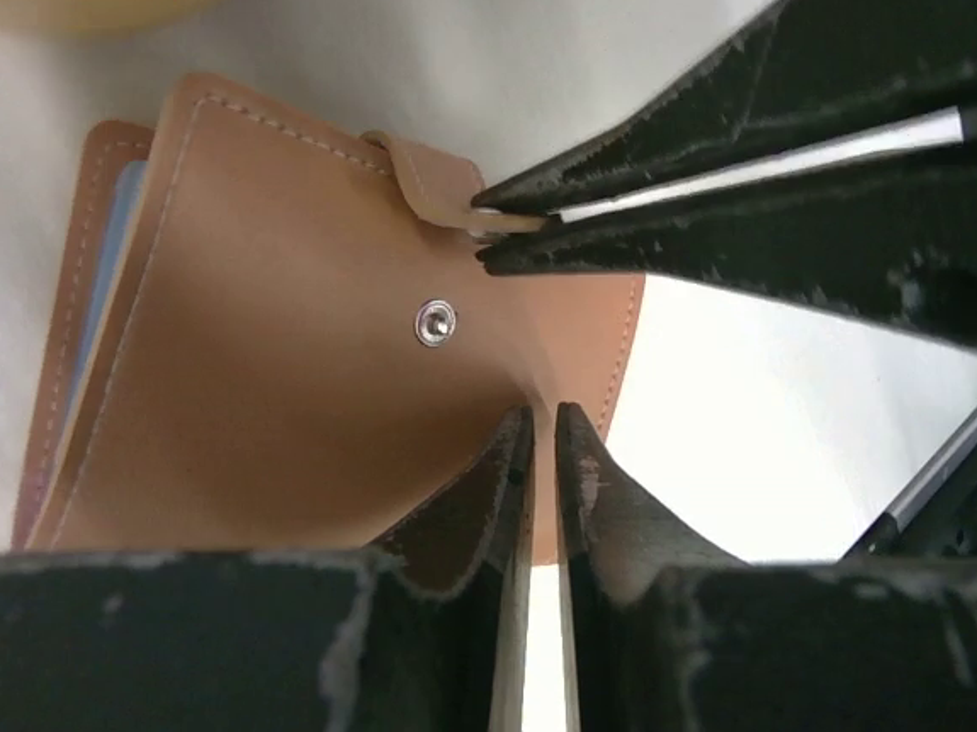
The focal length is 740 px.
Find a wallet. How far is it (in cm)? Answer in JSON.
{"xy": [293, 362], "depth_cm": 11.3}
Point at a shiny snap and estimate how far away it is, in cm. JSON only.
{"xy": [437, 315], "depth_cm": 12.6}
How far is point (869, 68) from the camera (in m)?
0.065
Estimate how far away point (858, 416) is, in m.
0.253
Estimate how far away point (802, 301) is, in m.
0.078
